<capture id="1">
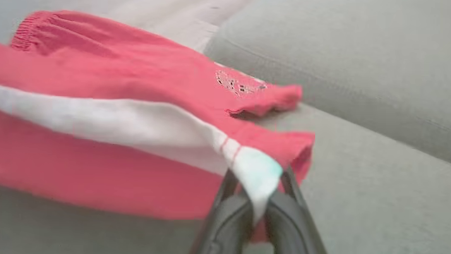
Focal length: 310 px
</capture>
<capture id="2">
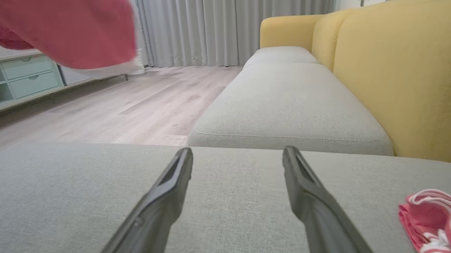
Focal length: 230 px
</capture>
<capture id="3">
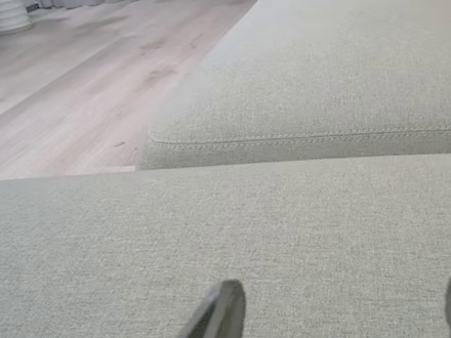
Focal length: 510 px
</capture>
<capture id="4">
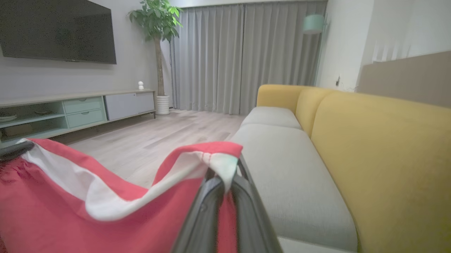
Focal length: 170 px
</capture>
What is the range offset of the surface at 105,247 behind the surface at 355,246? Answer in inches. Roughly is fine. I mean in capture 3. 2
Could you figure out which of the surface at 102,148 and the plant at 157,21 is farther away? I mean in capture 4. plant at 157,21
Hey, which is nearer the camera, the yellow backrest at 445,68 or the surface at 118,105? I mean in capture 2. yellow backrest at 445,68
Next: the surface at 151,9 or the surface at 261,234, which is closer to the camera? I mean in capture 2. surface at 261,234
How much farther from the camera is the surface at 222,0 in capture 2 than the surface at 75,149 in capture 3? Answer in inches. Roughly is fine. 69
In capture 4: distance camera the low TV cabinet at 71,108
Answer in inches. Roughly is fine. 68
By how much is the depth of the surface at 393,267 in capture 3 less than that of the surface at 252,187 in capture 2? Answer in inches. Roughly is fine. 2
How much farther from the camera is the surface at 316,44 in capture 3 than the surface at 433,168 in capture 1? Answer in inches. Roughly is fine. 19
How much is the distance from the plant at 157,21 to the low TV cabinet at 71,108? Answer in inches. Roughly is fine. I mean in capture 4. 80
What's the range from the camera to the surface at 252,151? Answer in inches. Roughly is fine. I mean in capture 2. 18
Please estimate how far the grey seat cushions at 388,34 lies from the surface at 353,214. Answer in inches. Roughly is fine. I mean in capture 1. 16
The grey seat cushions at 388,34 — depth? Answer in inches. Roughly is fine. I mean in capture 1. 20
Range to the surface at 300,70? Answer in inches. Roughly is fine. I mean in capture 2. 47
